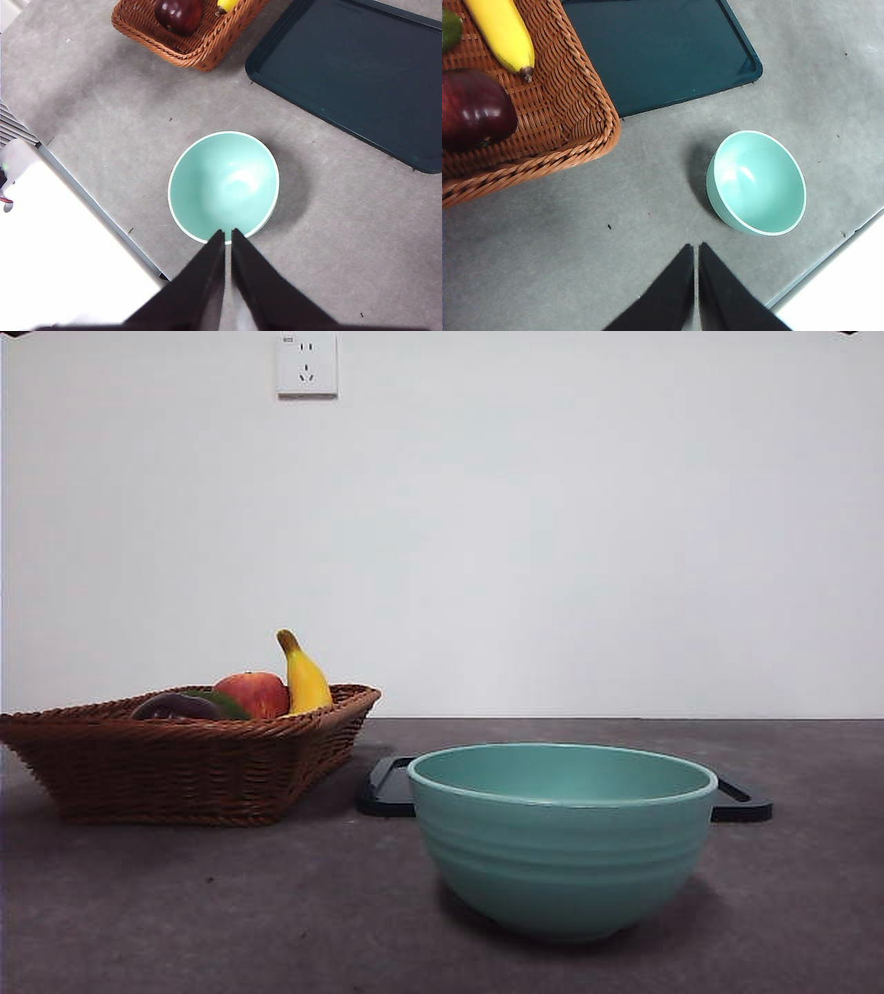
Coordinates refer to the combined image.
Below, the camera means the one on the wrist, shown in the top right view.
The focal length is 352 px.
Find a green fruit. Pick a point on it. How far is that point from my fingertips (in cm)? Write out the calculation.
Where the fingertips would meet: at (699, 253), depth ≈ 12.3 cm
Green fruit: at (450, 28), depth ≈ 29.5 cm
Forward = object depth - fingertip depth = 29.5 - 12.3 = 17.2 cm
Right of the fingertips ≈ -20.7 cm
Down from the fingertips ≈ -14.7 cm
Straight-line distance = √(forward² + right² + down²) = √(17.2² + (-20.7)² + (-14.7)²) = 30.7 cm
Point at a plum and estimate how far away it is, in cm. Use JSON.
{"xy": [475, 109], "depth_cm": 26.6}
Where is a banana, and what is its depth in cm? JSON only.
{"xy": [497, 21], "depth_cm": 31.7}
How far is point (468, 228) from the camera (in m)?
0.291
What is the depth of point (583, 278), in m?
0.317
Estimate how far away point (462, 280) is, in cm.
27.6
